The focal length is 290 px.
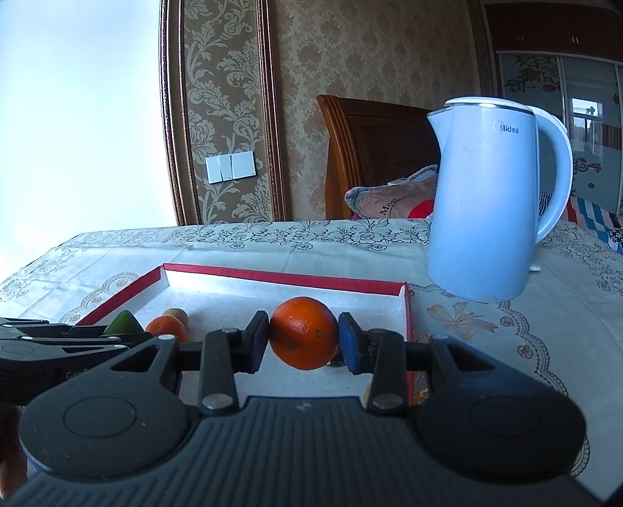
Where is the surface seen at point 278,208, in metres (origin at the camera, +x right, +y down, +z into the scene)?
(-0.090, -0.148, 1.114)

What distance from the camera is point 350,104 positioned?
1172mm

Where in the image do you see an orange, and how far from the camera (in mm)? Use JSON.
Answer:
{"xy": [304, 332], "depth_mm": 125}

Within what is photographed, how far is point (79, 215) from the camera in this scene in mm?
758

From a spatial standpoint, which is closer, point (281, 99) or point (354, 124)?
point (281, 99)

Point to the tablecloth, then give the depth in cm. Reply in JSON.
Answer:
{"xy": [506, 332], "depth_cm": 23.3}

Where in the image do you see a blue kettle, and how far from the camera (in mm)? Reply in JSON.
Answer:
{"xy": [487, 199], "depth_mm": 268}

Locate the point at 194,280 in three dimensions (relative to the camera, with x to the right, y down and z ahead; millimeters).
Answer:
(-141, 45, 361)

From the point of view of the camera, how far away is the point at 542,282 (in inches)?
11.82

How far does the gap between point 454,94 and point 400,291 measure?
2177 mm

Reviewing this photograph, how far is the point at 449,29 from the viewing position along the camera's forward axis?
5.183 feet

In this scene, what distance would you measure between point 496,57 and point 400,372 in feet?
12.74

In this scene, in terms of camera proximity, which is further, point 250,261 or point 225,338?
point 250,261

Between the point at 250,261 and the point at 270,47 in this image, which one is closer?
the point at 250,261

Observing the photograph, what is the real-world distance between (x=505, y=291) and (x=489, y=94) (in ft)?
9.34

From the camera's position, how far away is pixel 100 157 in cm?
73.8

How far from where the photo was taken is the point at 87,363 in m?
0.10

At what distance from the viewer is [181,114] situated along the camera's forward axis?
800 millimetres

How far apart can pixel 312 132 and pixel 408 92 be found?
785mm

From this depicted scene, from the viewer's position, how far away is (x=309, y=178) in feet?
3.99
